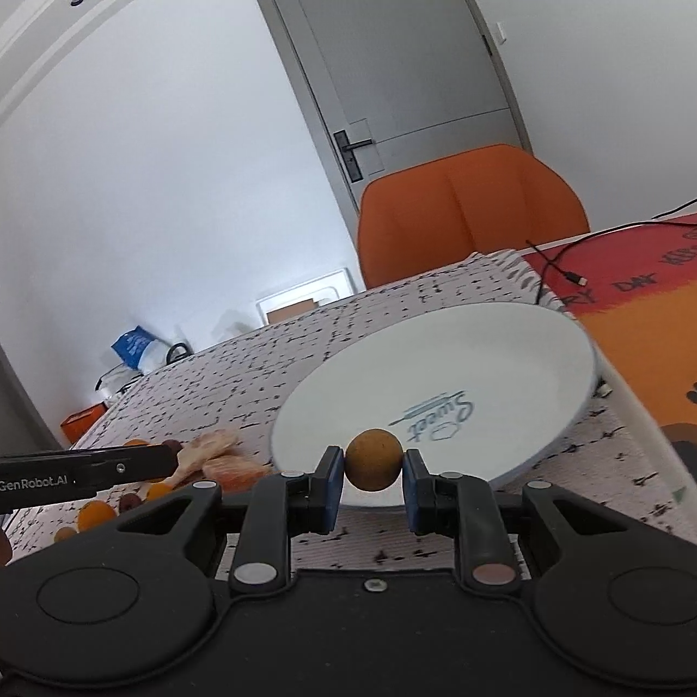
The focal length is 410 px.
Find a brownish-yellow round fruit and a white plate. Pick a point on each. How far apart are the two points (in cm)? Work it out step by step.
Brownish-yellow round fruit: pixel (374, 456), depth ≈ 12.6 cm
White plate: pixel (480, 386), depth ≈ 27.3 cm
Offset in the image plane ≈ 7.3 cm
Depth offset = 27.3 - 12.6 = 14.7 cm
Distance = √(offset in the image plane² + depth offset²) = √(7.3² + 14.7²) = 16.4 cm
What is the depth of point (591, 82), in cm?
81.5
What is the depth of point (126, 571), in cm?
5.0
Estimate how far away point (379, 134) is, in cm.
152.1
